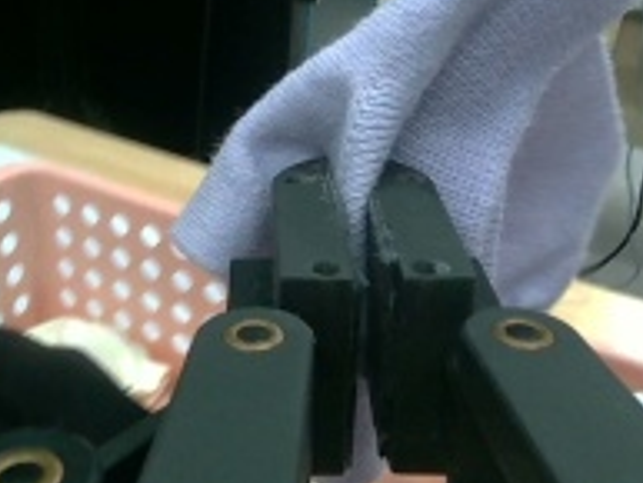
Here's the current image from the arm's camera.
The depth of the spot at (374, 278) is 3 inches.
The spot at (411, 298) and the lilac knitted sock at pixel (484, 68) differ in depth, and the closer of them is the spot at (411, 298).
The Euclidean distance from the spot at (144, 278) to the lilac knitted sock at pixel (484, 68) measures 8 inches.
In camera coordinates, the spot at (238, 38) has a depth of 55 inches.
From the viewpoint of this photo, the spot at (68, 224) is 12 inches away.
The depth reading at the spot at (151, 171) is 20 inches.
